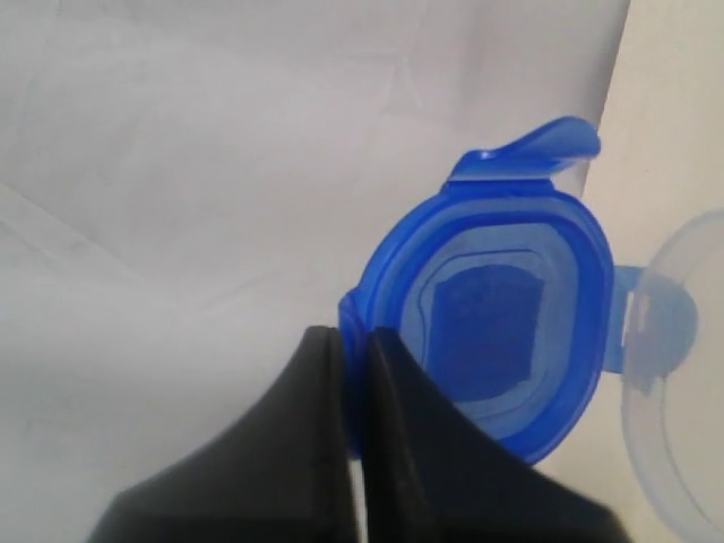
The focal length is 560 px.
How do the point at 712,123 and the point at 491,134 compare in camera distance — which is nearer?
the point at 712,123

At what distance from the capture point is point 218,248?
45.5 centimetres

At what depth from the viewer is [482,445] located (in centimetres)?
7.4

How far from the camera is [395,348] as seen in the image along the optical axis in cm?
11.0

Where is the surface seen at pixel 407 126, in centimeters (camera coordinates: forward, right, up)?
(46.5, 4.0, 10.0)

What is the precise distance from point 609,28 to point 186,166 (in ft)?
1.22

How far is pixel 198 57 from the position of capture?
0.44 meters

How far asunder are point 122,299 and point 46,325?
0.194 ft

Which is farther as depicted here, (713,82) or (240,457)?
(713,82)

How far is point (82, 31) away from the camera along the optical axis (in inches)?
16.73

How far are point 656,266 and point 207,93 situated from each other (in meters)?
0.36

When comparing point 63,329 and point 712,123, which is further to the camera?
point 63,329

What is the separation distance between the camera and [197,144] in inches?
17.50

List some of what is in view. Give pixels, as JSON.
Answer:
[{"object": "blue lid", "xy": [498, 318]}]

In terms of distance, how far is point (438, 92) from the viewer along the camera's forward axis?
0.47 metres

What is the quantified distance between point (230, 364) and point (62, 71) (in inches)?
10.31

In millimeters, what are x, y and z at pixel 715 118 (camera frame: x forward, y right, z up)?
(366, 231, 83)

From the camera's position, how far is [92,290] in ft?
1.45
